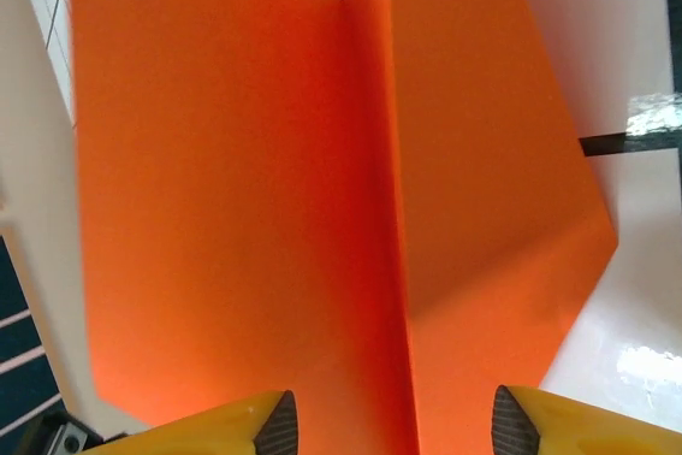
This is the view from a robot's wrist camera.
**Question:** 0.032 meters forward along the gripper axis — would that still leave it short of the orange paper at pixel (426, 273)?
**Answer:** No.

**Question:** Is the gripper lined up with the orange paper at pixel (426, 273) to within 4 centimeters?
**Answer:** Yes.

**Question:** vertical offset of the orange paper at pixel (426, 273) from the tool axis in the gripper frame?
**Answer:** Up by 0.020 meters.

